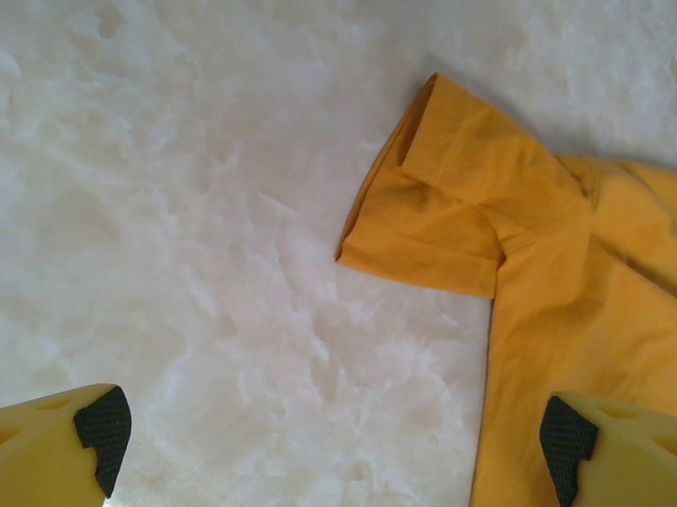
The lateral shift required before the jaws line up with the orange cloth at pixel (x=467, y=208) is 3.1 in to the right.
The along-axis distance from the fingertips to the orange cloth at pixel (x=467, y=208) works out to 6.6 in.
